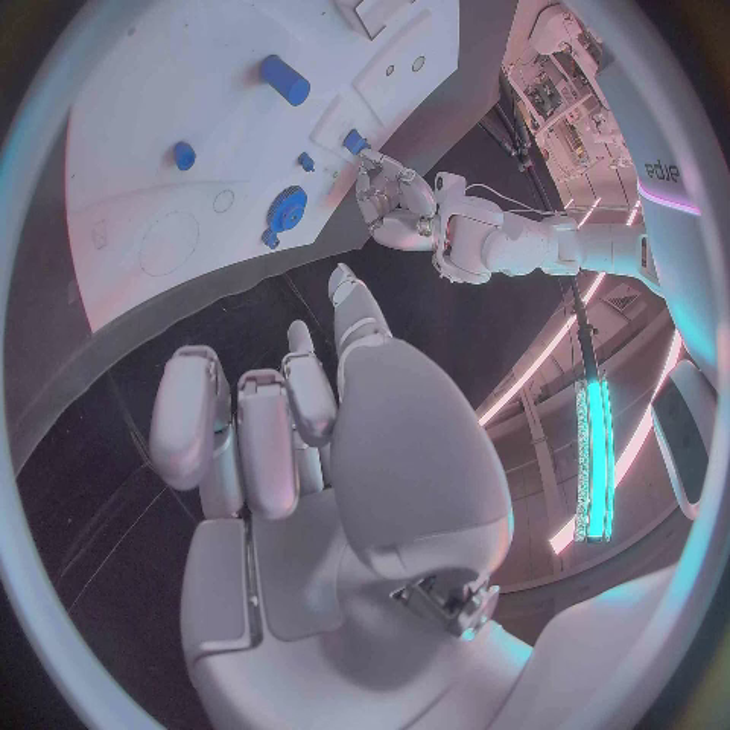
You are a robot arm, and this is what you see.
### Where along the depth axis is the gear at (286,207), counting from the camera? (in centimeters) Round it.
23 cm

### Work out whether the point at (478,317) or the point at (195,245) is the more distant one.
the point at (478,317)

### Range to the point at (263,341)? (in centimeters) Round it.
81 cm

